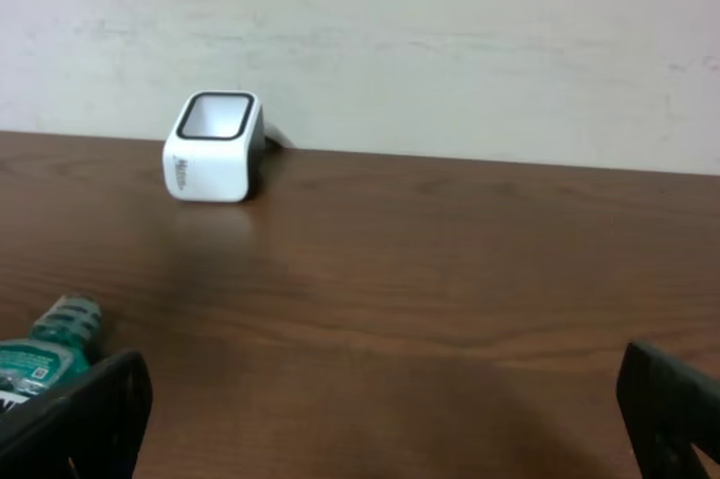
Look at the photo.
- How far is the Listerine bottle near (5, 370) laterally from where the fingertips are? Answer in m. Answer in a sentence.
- To line the gripper up with the Listerine bottle near (5, 370), it needs to move 0.195 m to the left.
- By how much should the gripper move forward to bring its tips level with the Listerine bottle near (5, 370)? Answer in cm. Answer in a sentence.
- Counting only the direction the gripper points, the Listerine bottle near (5, 370) is ahead of the jaw tips by 11.4 cm.
